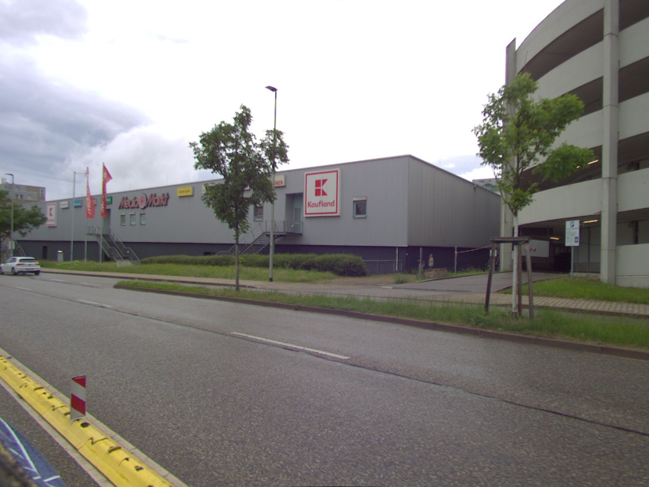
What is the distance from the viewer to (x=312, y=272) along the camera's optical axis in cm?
2558

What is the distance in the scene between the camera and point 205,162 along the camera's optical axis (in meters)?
13.5

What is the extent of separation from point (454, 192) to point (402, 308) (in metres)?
31.9

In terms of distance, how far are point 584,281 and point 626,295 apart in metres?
2.91

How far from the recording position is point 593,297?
13.2 metres

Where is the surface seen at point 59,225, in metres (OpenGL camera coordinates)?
(-46.03, 3.12, -72.10)

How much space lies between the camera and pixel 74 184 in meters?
45.1

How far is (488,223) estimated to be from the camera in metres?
48.2

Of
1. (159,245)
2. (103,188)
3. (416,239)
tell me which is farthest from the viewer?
(159,245)

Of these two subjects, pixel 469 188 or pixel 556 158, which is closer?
pixel 556 158

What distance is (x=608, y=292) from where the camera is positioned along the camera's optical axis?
13216mm

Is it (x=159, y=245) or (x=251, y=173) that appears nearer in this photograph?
(x=251, y=173)

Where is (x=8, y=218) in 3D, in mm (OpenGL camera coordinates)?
(-36538, 2802, -48336)

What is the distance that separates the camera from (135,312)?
36.6 feet

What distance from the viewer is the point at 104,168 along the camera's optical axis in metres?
40.3

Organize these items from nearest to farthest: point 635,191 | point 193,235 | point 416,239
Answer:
point 635,191 < point 416,239 < point 193,235

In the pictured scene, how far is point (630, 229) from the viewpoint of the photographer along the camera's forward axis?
1970 centimetres

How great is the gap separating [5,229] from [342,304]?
54893mm

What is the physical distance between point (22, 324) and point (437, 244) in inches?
1243

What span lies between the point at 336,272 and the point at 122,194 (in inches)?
1782

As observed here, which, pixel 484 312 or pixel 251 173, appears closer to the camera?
pixel 484 312

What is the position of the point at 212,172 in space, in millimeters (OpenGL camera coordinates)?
(-3850, 2368, -14079)

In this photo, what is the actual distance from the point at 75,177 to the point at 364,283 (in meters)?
38.3
